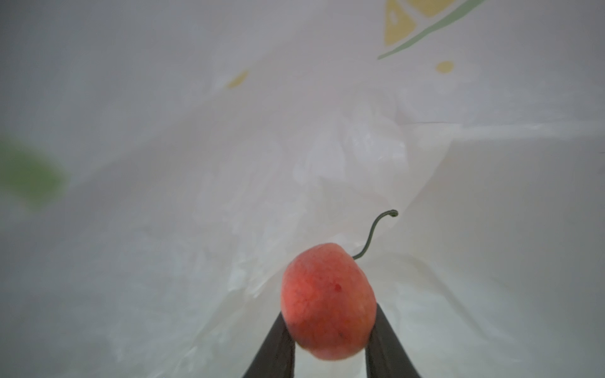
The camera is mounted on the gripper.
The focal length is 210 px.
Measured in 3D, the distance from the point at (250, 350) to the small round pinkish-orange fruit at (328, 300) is 21.7 centimetres.
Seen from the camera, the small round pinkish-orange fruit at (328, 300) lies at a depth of 7.4 centimetres.
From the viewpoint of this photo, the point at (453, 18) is 23.8 centimetres away.
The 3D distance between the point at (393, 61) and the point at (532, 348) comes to 28.5 centimetres.
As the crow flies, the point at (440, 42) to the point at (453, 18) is 2.6 centimetres.
